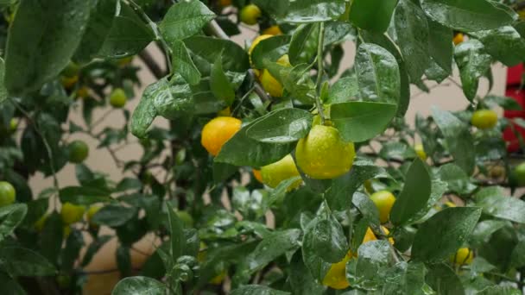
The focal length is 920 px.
(1) How far away does the fruit stem near (319, 72) sit from the point where this was shot in mm?
Solution: 827mm
(2) Which lies at the greater depth: the half-ripe green and yellow fruit near (325, 153) or the green leaf near (400, 63)?
Solution: the green leaf
(3) Estimate the distance between the camera and the surface at (326, 167). Report lengths in mm.
Solution: 793mm
(4) Say whether the surface at (331, 88) is located less than 500mm from the camera that shot this. (Y/N)
Solution: N
(5) In this picture, how far from the camera is the surface at (236, 56) in mm?
Solution: 994mm
(6) How much distance separates the camera from the surface at (263, 79) in mm?
Solution: 1018mm
(7) In three-dimensional space, how far apart are the green leaf near (400, 63) and the fruit stem near (319, 72) in mm?
Solution: 112mm
